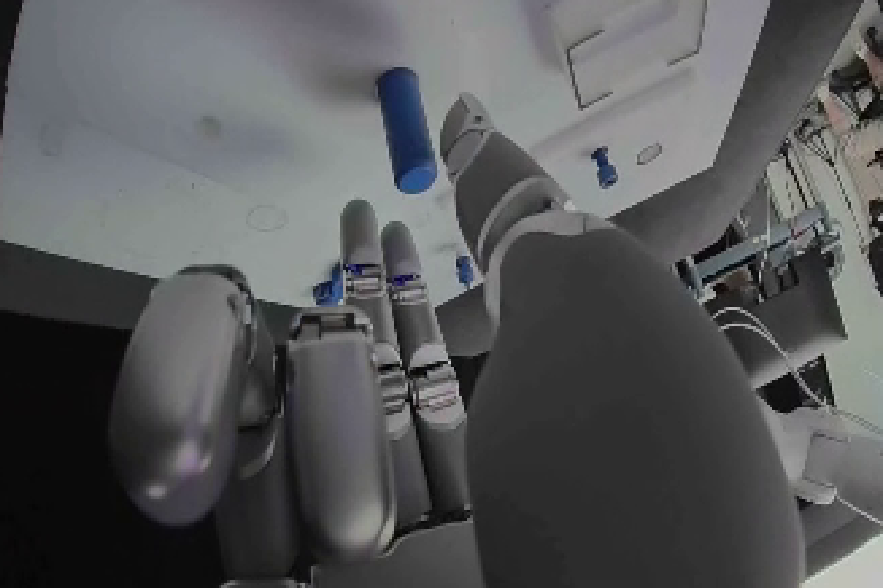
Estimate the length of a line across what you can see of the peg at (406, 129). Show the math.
Actual size ≈ 4.5 cm
Edge pixels: (394, 68), (419, 192)
Size in the image = √((419 − 394)² + (192 − 68)²) = 126 px
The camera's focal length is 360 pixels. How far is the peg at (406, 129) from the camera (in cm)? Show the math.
Depth = focal length × actual size ÷ size in the image = 360 × 4.5 ÷ 126 = 12.9 cm
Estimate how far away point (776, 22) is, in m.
0.164
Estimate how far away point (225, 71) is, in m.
0.098
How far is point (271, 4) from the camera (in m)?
0.089
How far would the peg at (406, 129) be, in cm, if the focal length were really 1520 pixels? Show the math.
Depth = focal length × actual size ÷ size in the image = 1520 × 4.5 ÷ 126 = 54.3 cm
